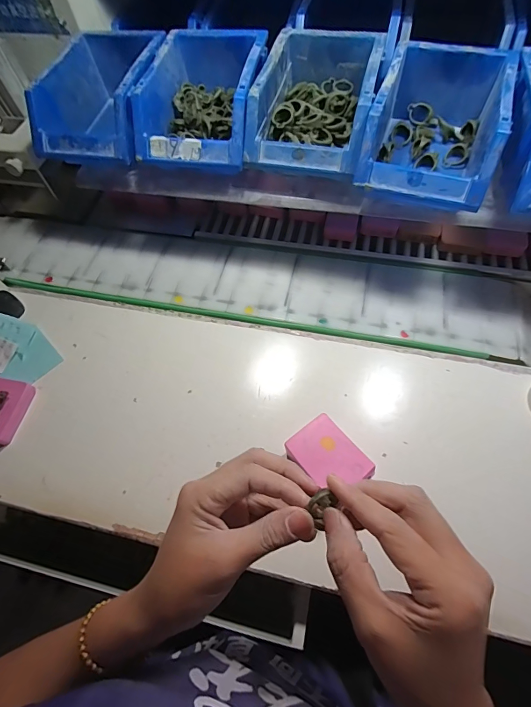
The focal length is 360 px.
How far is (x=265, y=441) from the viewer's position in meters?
0.39

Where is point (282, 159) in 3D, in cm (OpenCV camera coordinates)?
(1.8, -20.7, 38.4)

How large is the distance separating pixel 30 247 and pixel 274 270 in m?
0.37

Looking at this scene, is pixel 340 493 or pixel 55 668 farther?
pixel 55 668

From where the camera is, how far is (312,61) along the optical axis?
0.44m

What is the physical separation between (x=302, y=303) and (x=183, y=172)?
21.2 cm

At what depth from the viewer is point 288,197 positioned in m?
0.41

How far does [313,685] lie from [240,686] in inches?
3.94

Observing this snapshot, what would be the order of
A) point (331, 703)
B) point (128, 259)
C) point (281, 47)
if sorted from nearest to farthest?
1. point (331, 703)
2. point (281, 47)
3. point (128, 259)

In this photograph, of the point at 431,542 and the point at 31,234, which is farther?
the point at 31,234

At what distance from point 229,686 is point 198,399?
24.9 centimetres

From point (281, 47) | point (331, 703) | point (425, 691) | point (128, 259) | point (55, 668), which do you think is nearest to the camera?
point (425, 691)

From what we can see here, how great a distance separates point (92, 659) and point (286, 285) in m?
0.40

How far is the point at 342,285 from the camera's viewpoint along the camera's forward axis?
18.46 inches

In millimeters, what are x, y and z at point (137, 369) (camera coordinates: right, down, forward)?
(-155, 19, 437)

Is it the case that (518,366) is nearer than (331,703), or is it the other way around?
(331,703)

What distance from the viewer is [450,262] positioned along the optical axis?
0.48 m

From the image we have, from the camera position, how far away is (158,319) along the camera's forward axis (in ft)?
1.55

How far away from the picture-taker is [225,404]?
0.41 meters

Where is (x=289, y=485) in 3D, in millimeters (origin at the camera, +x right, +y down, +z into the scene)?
(15, 84, 229)

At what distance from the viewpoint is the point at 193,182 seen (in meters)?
0.43

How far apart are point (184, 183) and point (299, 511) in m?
0.38

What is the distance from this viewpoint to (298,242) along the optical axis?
0.52 metres
